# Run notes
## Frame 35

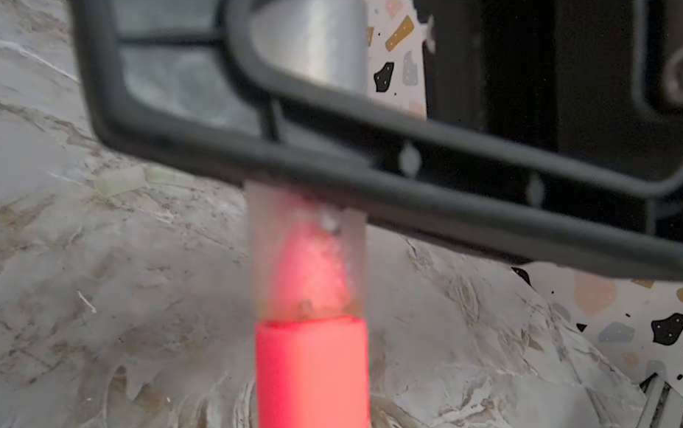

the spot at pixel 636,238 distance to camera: 0.066 m
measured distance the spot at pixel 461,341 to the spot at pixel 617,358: 0.308 m
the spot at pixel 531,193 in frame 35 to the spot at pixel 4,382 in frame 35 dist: 0.264 m
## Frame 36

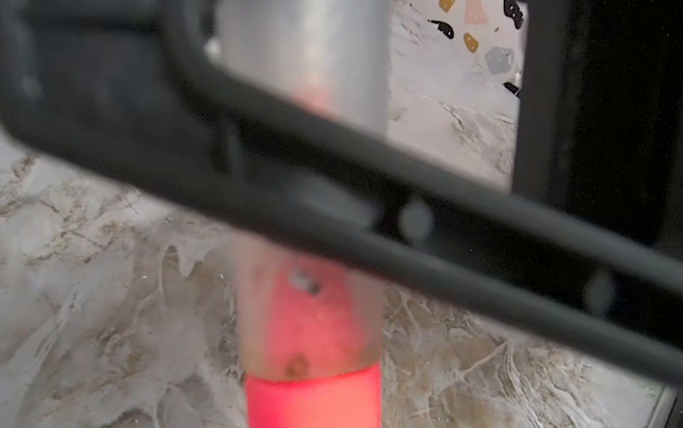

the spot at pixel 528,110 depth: 0.074 m
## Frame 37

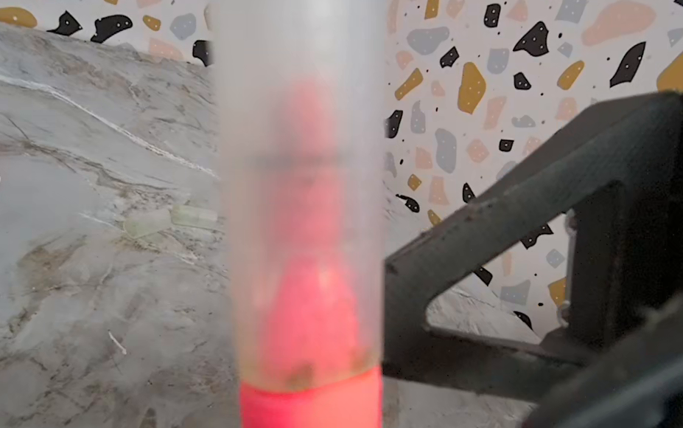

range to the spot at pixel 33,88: 0.466 m
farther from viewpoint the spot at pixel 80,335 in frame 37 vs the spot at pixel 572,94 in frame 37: the spot at pixel 572,94 in frame 37
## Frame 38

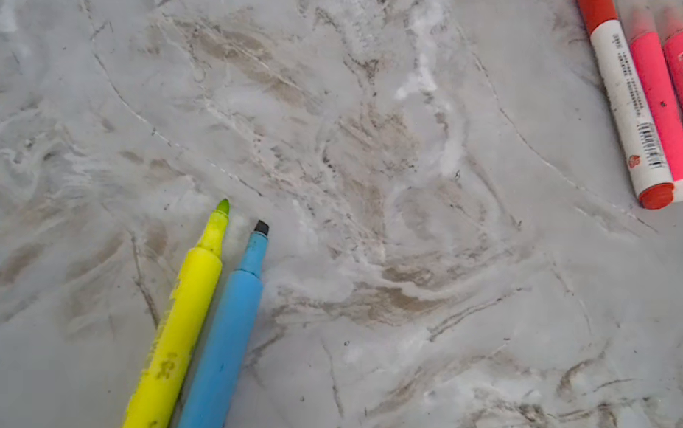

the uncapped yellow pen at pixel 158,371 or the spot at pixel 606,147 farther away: the spot at pixel 606,147
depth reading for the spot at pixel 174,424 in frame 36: 0.204 m
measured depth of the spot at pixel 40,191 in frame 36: 0.265 m
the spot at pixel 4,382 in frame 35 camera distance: 0.230 m
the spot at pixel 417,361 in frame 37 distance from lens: 0.091 m
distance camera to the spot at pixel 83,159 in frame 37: 0.422 m
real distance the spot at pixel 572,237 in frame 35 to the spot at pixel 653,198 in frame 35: 0.012 m
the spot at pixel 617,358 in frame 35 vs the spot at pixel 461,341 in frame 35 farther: the spot at pixel 617,358 in frame 35
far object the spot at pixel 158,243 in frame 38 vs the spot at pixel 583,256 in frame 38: the spot at pixel 583,256 in frame 38
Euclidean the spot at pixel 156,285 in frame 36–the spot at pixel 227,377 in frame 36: 0.059 m
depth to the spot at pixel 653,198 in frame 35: 0.066 m
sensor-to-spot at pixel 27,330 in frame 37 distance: 0.270 m
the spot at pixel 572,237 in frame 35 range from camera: 0.065 m
